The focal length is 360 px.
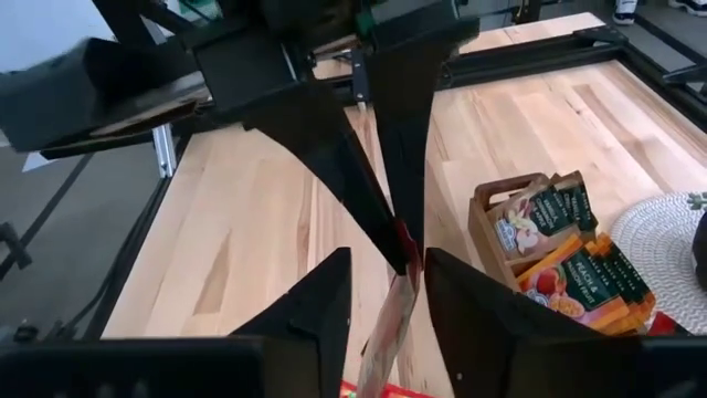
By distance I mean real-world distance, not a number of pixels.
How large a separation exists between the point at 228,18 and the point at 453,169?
0.40 m

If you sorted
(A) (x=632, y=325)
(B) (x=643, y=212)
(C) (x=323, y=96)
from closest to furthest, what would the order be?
1. (C) (x=323, y=96)
2. (A) (x=632, y=325)
3. (B) (x=643, y=212)

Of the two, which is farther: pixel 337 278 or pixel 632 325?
pixel 632 325

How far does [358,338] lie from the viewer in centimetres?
33.5

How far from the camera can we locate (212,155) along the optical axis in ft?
1.90

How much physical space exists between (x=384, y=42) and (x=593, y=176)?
0.42 m

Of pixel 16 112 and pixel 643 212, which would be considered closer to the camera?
pixel 16 112

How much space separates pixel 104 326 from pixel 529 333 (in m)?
0.47

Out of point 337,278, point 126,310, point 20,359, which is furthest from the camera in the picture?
point 126,310

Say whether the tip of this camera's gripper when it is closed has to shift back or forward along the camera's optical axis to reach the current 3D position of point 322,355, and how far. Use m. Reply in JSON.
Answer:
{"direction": "back", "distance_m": 0.048}

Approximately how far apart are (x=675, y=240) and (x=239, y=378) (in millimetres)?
438

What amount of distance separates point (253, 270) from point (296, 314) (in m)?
0.37

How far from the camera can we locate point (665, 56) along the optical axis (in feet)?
1.67

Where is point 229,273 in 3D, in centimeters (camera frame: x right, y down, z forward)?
(-14.8, 8.4, 41.2)

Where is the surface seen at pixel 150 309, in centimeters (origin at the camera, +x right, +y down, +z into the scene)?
(-23.1, 12.1, 39.6)

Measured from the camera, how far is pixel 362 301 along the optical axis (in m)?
0.36

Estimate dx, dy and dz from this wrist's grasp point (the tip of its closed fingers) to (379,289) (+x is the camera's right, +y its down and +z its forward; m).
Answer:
(0.011, 0.072, 0.257)

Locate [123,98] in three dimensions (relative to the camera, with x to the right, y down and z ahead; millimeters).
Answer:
(-68, -29, 102)

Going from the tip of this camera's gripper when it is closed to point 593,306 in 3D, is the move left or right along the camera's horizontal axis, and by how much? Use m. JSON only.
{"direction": "right", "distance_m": 0.157}

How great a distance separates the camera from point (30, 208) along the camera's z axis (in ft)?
6.77

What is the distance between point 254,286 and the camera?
39.4 centimetres

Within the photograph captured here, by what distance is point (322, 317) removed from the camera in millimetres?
64

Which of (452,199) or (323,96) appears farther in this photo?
(452,199)

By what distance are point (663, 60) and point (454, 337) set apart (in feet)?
2.08

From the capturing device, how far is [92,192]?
2.05 metres

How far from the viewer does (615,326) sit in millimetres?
245

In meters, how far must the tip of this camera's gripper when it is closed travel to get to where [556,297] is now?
0.23
